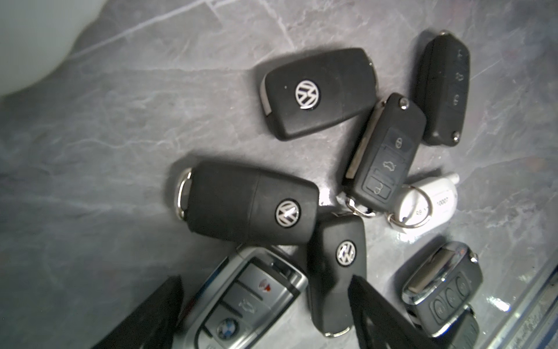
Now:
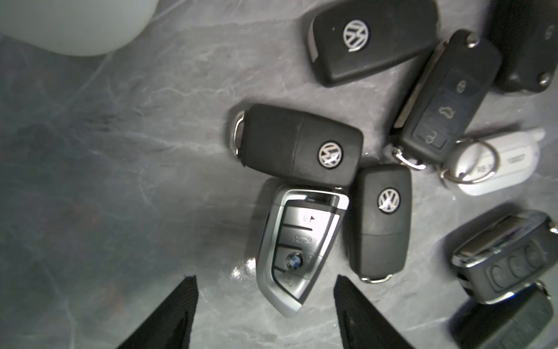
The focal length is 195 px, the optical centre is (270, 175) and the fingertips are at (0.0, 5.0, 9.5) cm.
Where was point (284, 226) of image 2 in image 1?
[238, 284]
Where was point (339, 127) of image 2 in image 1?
[295, 183]
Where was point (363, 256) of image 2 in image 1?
[325, 313]
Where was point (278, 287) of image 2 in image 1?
out of view
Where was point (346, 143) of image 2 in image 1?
[303, 200]
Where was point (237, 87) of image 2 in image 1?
[182, 139]
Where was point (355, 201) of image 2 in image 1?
[315, 256]
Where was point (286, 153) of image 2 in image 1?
[241, 215]
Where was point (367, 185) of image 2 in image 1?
[325, 239]
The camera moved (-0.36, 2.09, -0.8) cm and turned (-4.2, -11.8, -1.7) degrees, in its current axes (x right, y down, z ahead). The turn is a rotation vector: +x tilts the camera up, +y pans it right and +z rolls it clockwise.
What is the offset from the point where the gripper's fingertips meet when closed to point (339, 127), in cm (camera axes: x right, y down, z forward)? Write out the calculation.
Match in image 1: (295, 183)
Lens distortion: small
Corrected for the turn = (295, 183) rotated by (4.2, 11.8, 1.7) degrees = (337, 170)
Disparity in y = 170 − 127 = 43 px
Pixels from centre = 170 − 175 = -5 px
Depth = (focal length × move down − pixels from centre × move ahead) ÷ disparity = (195 × 2.09 − (-5) × (-0.8)) ÷ 43 = (407.55 − 4) ÷ 43 = 403.55 ÷ 43 = 9.4 cm
Right of the camera = (x − centre x) × depth ÷ focal length = (339 − 270) × 9.4 ÷ 195 = 3.3 cm
Down from the camera = (y − centre y) × depth ÷ focal length = (127 − 175) × 9.4 ÷ 195 = -2.3 cm
From the fingertips = (right, down, depth) − fingertips = (3.3, -2.3, 9.4) − (0.0, 5.0, 9.5) = (3.3, -7.3, -0.1) cm
Would closing now pinch that exact spot? no
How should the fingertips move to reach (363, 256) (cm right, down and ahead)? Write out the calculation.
Match in image 1: (325, 313)
Lens distortion: small
Corrected for the turn = (325, 313) rotated by (4.2, 11.8, 1.7) degrees = (363, 305)
Disparity in y = 305 − 256 = 49 px
Pixels from centre = 305 − 175 = 130 px
Depth = (focal length × move down − pixels from centre × move ahead) ÷ disparity = (195 × 2.09 − 130 × (-0.8)) ÷ 49 = (407.55 − (-104)) ÷ 49 = 511.55 ÷ 49 = 10.4 cm
Right of the camera ≈ 5.0 cm
Down from the camera ≈ 4.0 cm
From the fingertips = (right, down, depth) − fingertips = (5.0, 4.0, 10.4) − (0.0, 5.0, 9.5) = (5.0, -1.0, 0.9) cm
Would closing now pinch that exact spot? maybe
